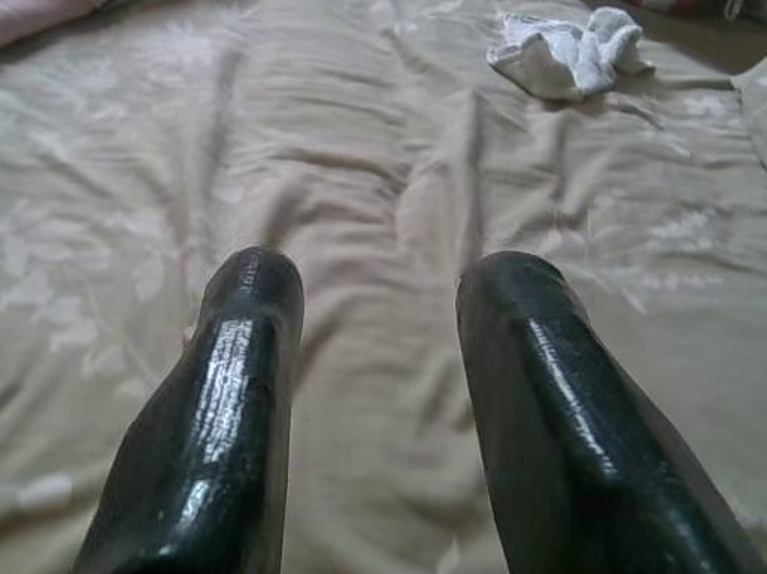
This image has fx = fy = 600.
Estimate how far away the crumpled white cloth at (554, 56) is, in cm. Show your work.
Real size ≈ 16.1 cm
Endpoints: (487, 61), (637, 50)
Size in the image = √((637 - 487)² + (61 - 50)²) = 150 px
Depth = focal length · real size / size in the image = 600 · 16.1 / 150 = 64.4 cm
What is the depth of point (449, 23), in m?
0.658
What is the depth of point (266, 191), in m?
0.432
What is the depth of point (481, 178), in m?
0.471
